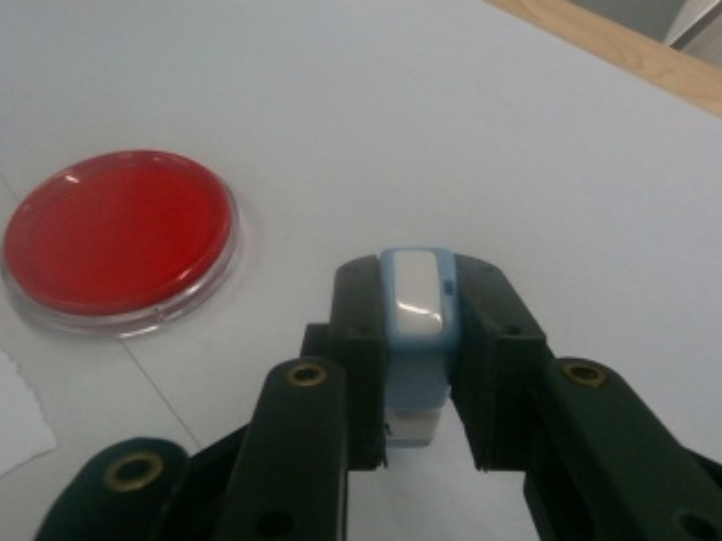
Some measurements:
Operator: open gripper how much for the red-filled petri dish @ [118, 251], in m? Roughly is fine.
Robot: Just about 0.08 m.
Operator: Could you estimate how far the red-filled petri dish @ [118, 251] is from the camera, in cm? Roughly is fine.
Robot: About 17 cm from the camera.
